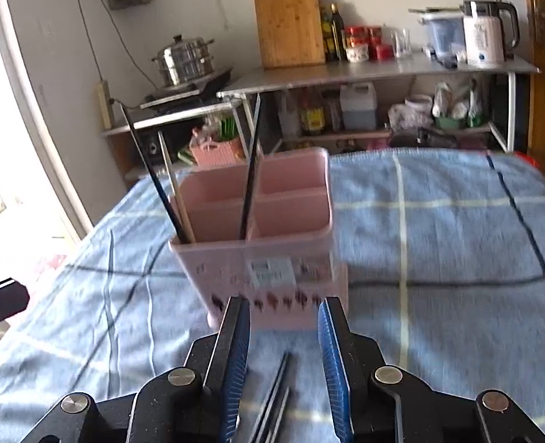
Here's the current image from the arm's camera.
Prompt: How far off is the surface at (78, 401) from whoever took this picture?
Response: 66 mm

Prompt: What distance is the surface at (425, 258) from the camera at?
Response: 366 mm

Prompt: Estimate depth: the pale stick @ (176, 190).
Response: 333 mm

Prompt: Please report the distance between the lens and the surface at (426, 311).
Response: 307 mm

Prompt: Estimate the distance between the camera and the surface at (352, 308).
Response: 339 mm

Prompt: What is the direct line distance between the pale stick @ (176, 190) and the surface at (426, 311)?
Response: 266 mm

